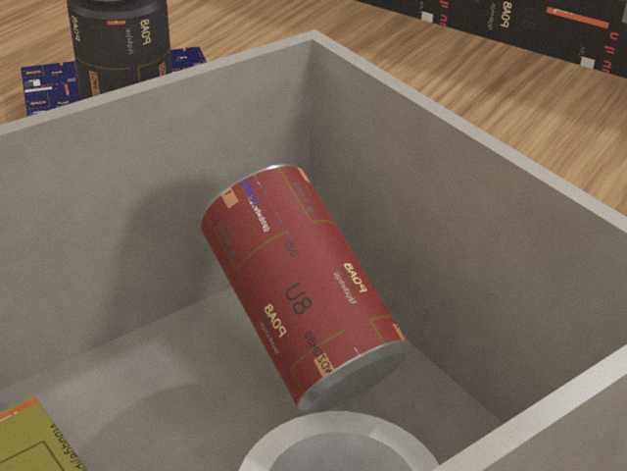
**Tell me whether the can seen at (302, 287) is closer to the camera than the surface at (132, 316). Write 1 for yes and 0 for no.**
1

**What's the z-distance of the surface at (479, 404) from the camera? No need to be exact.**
About 547 mm.

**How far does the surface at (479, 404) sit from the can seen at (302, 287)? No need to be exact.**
About 158 mm.

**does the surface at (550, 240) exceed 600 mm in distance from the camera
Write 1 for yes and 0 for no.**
0

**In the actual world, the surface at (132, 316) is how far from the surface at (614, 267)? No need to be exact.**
About 303 mm.

